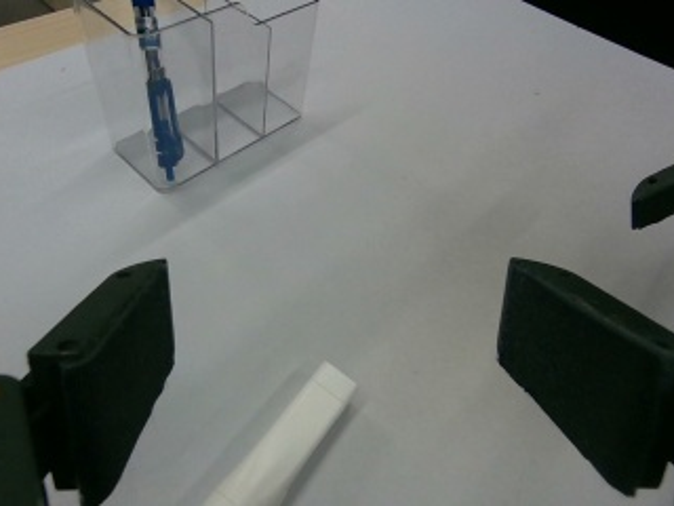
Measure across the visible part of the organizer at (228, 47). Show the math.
Real size ≈ 13.1 cm
Opposite edges: (100, 95), (302, 95)
Size in the image = 302 - 100 = 202 px
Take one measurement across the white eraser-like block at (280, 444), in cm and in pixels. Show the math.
Real size ≈ 1.7 cm
Opposite edges: (268, 434), (302, 463)
Size in the image = √((302 - 268)² + (463 - 434)²) = 45 px
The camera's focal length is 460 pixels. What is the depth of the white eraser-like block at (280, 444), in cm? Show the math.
Distance from the camera = focal length · real size / size in the image = 460 · 1.7 / 45 = 17.4 cm
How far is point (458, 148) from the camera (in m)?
0.34
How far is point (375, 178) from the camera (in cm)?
31.2
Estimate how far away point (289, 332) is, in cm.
23.5
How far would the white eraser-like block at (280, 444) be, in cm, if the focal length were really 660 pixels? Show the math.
Distance from the camera = focal length · real size / size in the image = 660 · 1.7 / 45 = 24.9 cm
